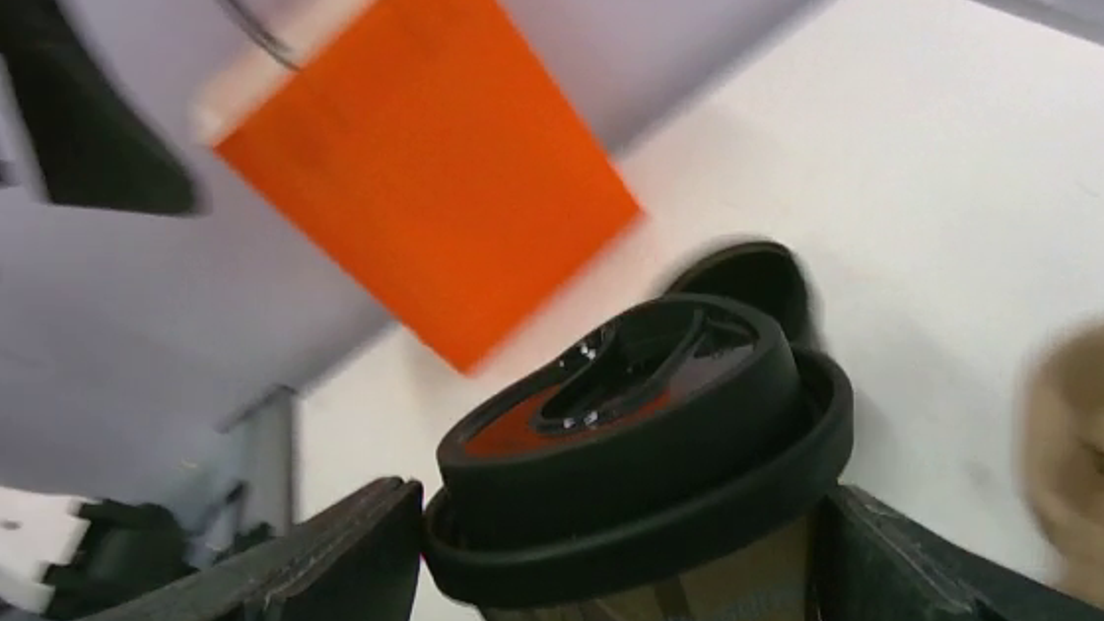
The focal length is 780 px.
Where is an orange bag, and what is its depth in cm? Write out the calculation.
Location: (418, 142)
Opposite edges: (284, 212), (503, 14)
Span in pixels = √((503 − 284)² + (212 − 14)²) = 295 px
True span ≈ 20.3 cm
Distance = focal length × true span ÷ span in pixels = 780 × 20.3 ÷ 295 = 53.7 cm
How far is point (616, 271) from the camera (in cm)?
65.4
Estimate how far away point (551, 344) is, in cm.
63.7
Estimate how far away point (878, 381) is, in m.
0.454
